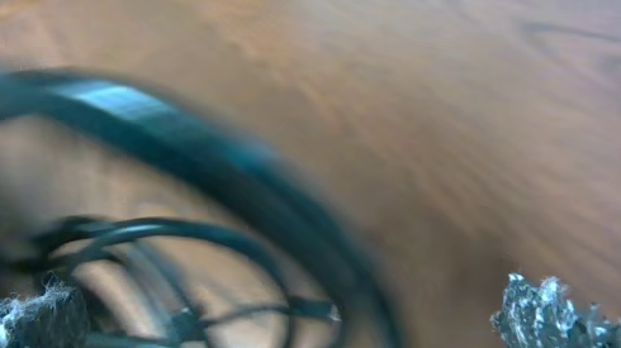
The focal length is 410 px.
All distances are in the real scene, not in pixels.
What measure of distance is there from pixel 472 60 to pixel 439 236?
225 millimetres

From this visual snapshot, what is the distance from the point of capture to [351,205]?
391mm

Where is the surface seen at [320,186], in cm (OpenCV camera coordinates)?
(0.9, 1.3, 40.9)

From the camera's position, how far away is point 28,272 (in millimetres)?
404

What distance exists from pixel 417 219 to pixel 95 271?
0.32 meters

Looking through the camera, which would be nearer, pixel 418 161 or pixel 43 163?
pixel 418 161

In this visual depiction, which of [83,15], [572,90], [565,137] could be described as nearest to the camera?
[565,137]

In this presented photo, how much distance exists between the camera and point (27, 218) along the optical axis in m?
0.45

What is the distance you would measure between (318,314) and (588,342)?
0.28 meters

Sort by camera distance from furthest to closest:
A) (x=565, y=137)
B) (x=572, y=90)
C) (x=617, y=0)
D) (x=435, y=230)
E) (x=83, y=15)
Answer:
(x=83, y=15) → (x=617, y=0) → (x=572, y=90) → (x=565, y=137) → (x=435, y=230)

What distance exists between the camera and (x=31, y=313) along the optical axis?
2.96 inches

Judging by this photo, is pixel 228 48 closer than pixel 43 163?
No

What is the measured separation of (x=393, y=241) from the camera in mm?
364

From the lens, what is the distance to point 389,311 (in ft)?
1.08

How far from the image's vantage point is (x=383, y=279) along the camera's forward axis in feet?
1.14

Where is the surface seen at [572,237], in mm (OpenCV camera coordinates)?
(211, 51, 341)

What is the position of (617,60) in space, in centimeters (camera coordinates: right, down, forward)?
(31.3, -11.6, 44.0)

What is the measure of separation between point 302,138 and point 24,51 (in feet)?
1.79

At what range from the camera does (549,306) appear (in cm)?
8.4

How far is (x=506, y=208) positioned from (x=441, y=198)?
0.05 m

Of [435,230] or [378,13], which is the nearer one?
[435,230]

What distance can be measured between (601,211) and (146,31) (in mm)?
622

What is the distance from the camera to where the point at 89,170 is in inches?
18.79
